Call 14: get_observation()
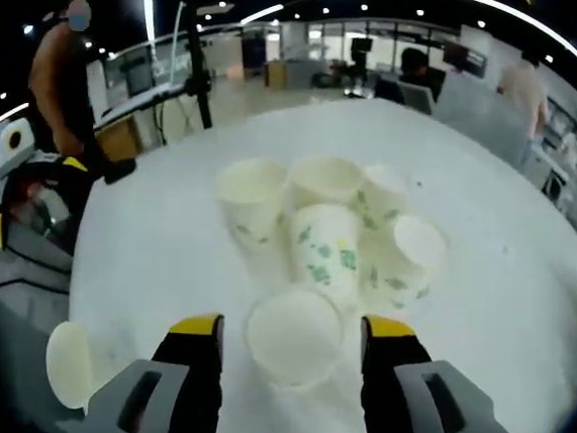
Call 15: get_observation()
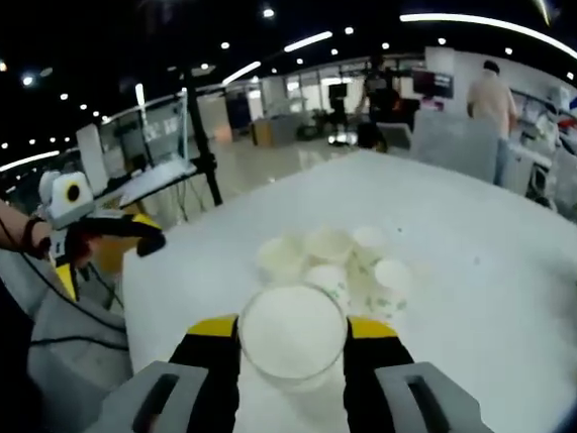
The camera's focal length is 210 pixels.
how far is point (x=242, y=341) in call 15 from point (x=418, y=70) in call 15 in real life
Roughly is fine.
Looks like 3173 mm.
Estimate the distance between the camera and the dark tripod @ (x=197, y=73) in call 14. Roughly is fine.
Approximately 525 mm.
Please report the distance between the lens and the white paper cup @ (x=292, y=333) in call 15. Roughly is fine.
Roughly 88 mm from the viewpoint.
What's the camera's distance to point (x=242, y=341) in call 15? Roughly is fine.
Its depth is about 83 mm.
